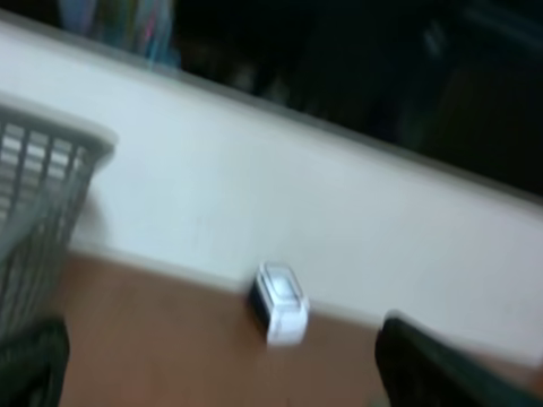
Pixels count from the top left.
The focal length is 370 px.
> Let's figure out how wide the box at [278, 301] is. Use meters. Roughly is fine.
That'd be about 0.11 meters.
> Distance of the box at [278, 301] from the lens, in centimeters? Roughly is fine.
69 centimeters from the camera.
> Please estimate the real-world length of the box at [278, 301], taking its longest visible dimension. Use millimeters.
Somewhere around 163 millimeters.
